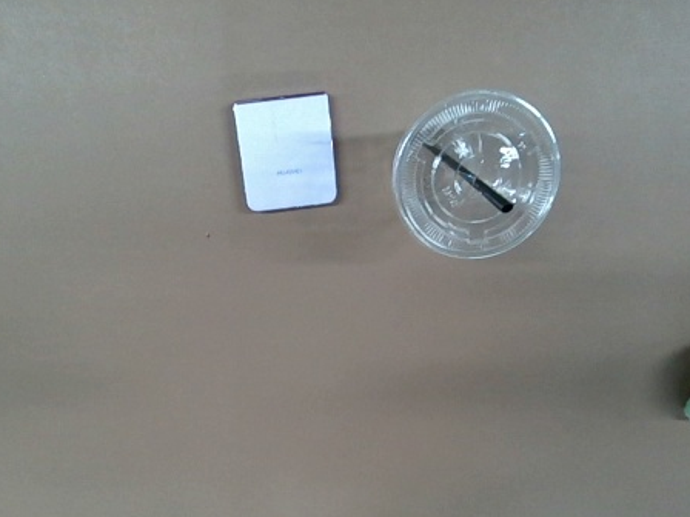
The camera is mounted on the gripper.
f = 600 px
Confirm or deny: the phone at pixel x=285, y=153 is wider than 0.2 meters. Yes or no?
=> No
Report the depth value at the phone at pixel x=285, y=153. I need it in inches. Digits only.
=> 18.7
